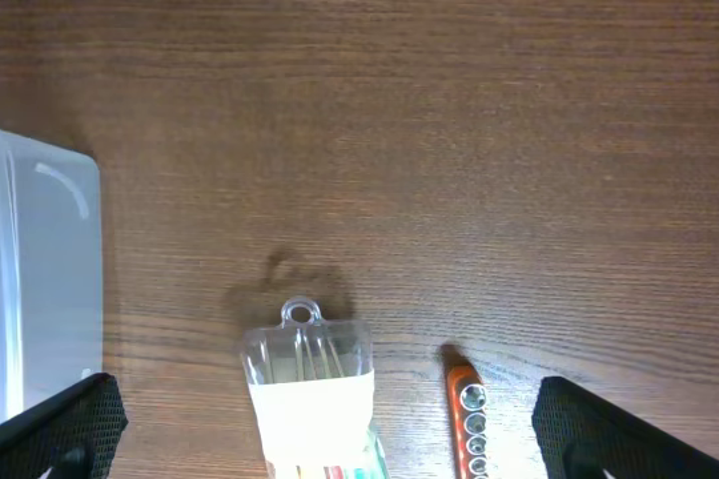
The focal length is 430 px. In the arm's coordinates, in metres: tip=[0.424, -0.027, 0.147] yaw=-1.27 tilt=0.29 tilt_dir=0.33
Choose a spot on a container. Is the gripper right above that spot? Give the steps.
Container: at (0, 192)
Where the gripper would land: (327, 260)
Error right in the picture ≈ -0.113 m
Error up in the picture ≈ 0.042 m
Picture right, in the arm's axes = (cos(yaw), sin(yaw)) = (cos(-1.27), sin(-1.27)) = (0.296, -0.955)
Picture up, in the arm's axes = (-sin(yaw), cos(yaw)) = (0.955, 0.296)
Move = error right × picture right + error up × picture up = -0.113 × (0.296, -0.955) + 0.042 × (0.955, 0.296) = (0.007, 0.120) m
Target = tip + move = (0.424, -0.027) + (0.007, 0.120) = (0.431, 0.093) m
Length of the move = √(0.007² + 0.120²) = 0.120 m
Lined up (within 0.02 m)? 0.120 ≥ 0.02, so no
